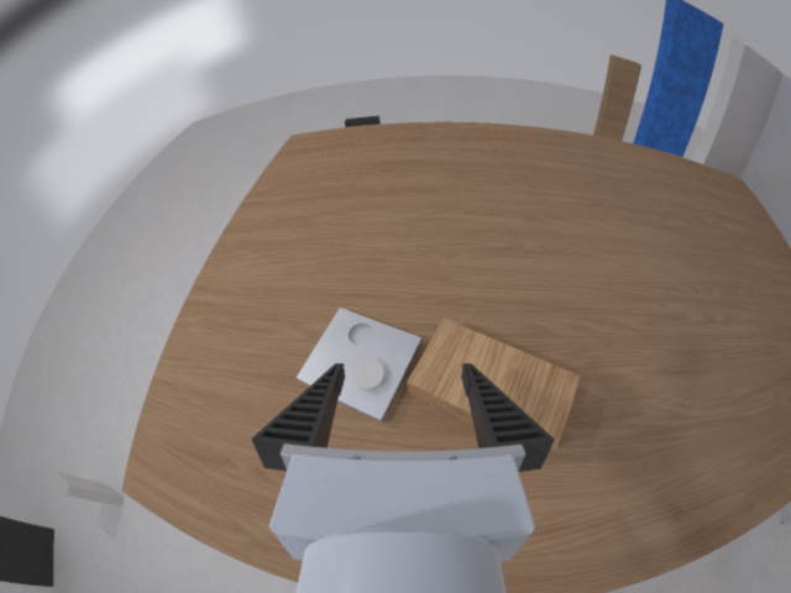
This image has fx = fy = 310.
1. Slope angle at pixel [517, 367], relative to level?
roughly 0 deg
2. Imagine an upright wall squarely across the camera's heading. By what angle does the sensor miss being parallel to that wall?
roughly 55 deg
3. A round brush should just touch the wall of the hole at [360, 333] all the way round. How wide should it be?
roughly 3.4 cm
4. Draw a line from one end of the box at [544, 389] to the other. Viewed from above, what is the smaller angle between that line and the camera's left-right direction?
roughly 31 deg
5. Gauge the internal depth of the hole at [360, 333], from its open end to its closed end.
roughly 0.7 cm
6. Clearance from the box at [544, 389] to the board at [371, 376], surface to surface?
roughly 1.4 cm
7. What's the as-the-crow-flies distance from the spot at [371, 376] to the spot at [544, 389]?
roughly 20.6 cm
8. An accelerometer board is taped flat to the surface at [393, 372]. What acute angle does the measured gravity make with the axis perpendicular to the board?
roughly 0 deg
